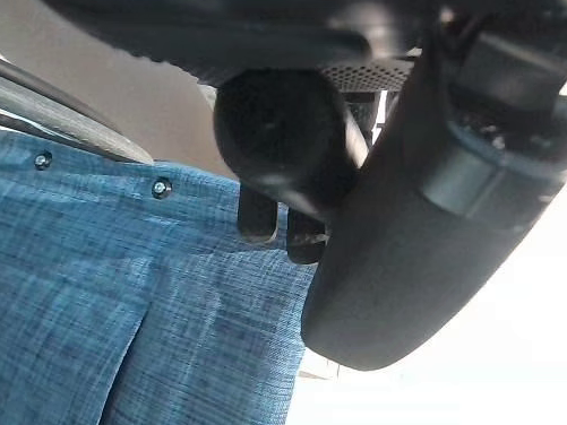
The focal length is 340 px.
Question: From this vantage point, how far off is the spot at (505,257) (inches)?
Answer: ~2.2 in

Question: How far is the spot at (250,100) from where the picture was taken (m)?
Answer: ~0.070 m

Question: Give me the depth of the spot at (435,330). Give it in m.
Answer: ~0.074 m

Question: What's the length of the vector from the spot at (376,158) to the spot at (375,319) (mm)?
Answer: ~36 mm

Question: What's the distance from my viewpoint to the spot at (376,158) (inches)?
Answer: ~2.4 in

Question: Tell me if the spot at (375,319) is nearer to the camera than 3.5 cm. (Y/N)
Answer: N

